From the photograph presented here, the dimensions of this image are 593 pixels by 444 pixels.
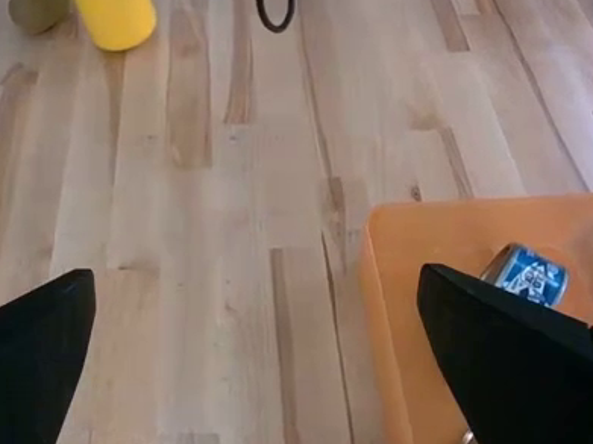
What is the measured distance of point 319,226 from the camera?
0.412 meters

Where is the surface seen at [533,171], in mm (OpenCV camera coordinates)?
(200, -43, 456)

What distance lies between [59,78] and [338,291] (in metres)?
0.343

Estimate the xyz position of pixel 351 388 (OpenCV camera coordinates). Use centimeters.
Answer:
(3.6, 11.6, 35.5)

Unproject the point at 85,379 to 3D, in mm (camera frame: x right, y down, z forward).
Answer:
(-151, 113, 337)

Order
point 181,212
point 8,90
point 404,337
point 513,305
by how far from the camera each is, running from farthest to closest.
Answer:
point 8,90 → point 181,212 → point 404,337 → point 513,305

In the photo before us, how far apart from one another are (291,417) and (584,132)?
36.3 centimetres

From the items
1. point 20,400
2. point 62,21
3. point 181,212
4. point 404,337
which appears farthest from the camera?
point 62,21

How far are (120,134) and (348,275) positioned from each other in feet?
0.788

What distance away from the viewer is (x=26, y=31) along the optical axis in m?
0.492

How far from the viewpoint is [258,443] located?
0.331 meters

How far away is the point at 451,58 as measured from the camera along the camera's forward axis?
515mm

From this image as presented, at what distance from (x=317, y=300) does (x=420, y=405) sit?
0.323 ft

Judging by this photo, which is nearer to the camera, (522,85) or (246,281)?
(246,281)

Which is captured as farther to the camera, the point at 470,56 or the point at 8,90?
the point at 470,56

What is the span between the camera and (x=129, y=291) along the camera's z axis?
37.0 cm

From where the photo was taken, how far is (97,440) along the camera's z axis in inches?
12.60

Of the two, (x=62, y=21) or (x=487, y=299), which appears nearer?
(x=487, y=299)

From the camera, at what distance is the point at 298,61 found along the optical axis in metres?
0.498

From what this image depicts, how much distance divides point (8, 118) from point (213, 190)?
0.217 m

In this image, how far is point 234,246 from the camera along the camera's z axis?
39.7cm

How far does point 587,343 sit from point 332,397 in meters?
0.291

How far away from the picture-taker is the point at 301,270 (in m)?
0.392
